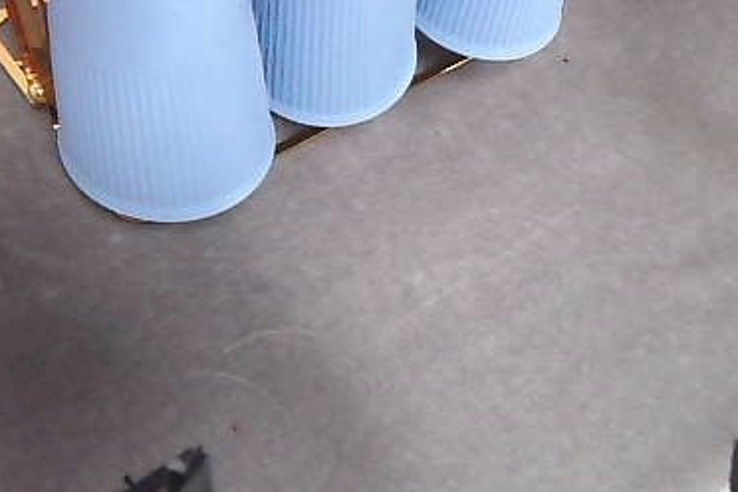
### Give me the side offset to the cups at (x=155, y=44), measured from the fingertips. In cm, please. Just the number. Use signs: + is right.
-10.0

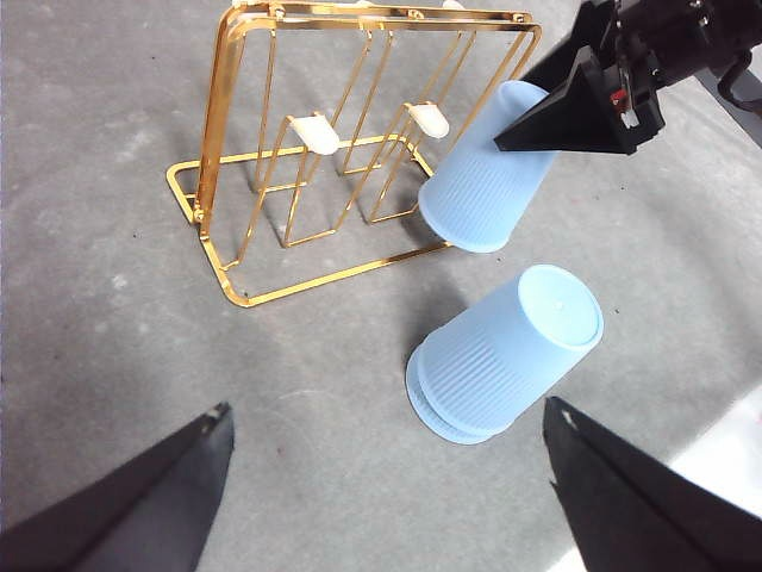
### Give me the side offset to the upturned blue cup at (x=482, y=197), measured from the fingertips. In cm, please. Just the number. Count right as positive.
+6.5

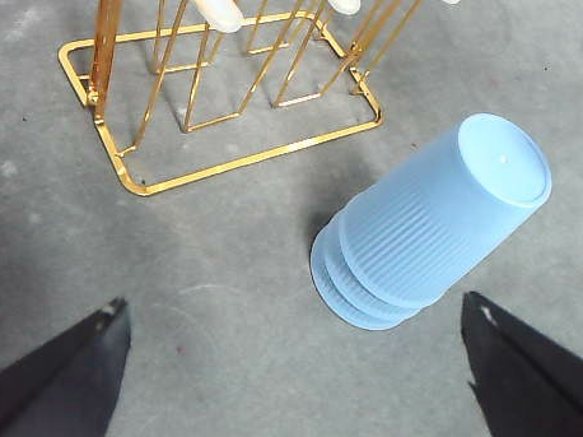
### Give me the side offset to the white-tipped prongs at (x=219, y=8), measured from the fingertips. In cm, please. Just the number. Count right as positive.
-3.8

